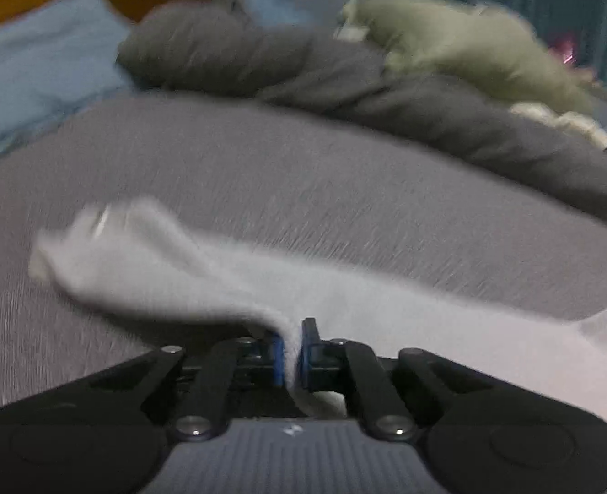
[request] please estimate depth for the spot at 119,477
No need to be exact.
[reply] about 4 cm
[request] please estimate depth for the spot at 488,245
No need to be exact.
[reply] about 31 cm
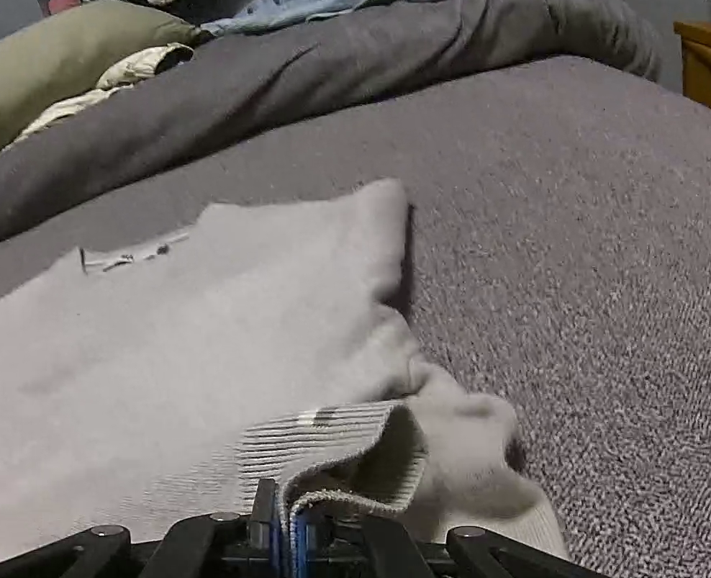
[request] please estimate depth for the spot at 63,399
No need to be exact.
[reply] about 29 cm
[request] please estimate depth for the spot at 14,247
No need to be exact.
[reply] about 63 cm
